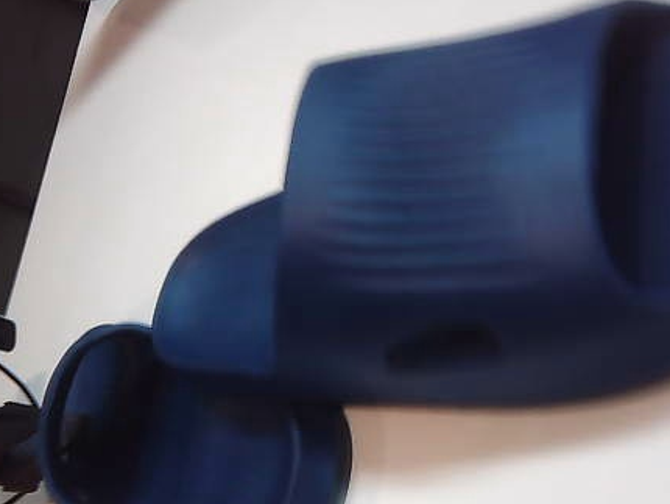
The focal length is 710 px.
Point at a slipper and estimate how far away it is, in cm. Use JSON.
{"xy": [543, 214], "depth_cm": 18.6}
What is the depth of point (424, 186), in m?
0.20
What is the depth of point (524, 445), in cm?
23.5
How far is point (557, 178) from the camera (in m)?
0.19
